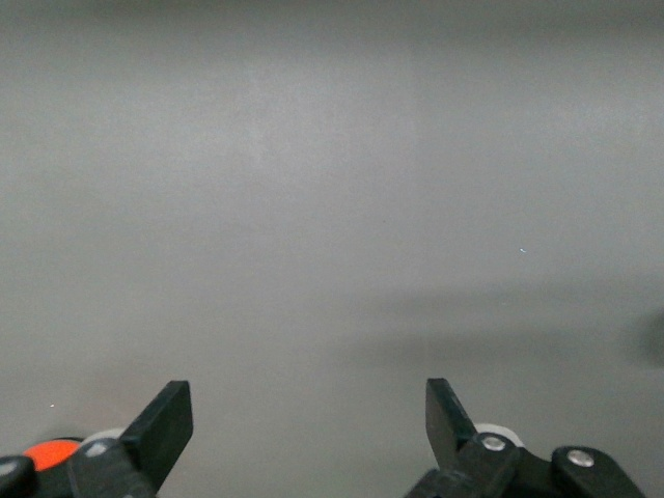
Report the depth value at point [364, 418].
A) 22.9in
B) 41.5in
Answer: A) 22.9in
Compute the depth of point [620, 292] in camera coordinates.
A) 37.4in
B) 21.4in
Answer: B) 21.4in
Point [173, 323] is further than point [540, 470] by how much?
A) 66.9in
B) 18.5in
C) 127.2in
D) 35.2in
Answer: B) 18.5in
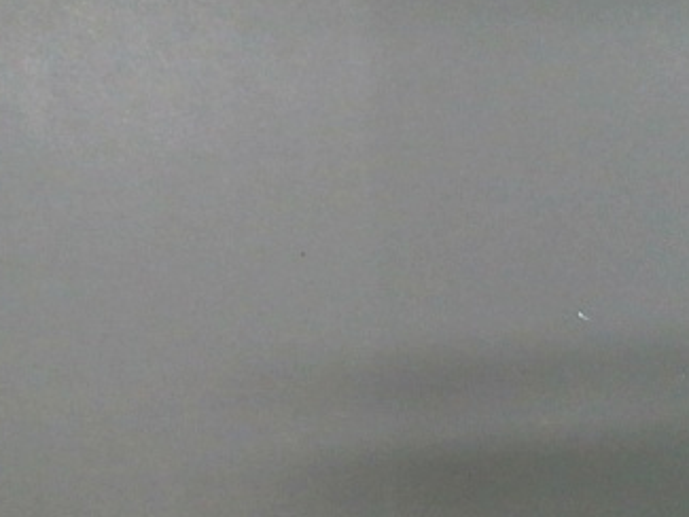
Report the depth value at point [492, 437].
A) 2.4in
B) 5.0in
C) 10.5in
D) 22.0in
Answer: D) 22.0in
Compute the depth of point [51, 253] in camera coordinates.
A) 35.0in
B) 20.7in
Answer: B) 20.7in
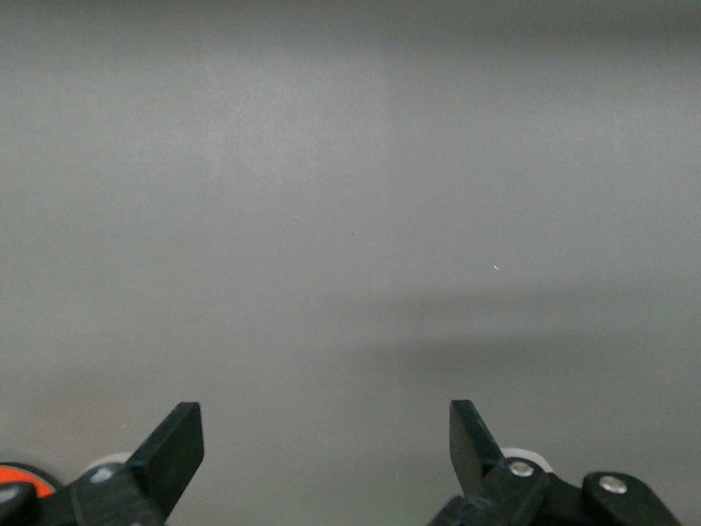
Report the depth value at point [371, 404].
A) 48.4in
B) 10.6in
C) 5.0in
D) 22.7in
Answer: D) 22.7in
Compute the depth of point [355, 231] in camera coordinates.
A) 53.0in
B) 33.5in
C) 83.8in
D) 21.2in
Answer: D) 21.2in
